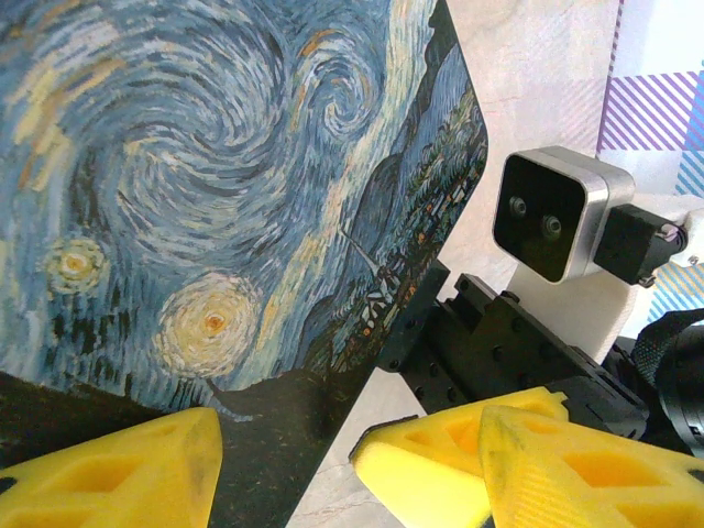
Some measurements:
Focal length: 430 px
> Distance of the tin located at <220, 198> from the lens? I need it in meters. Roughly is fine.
0.08 meters
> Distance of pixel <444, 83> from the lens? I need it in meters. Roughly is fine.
0.13 meters
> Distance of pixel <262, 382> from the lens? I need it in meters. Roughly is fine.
0.10 meters
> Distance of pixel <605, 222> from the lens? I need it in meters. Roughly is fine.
0.14 meters
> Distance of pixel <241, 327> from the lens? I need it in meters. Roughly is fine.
0.09 meters
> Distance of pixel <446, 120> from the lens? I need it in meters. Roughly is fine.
0.13 meters
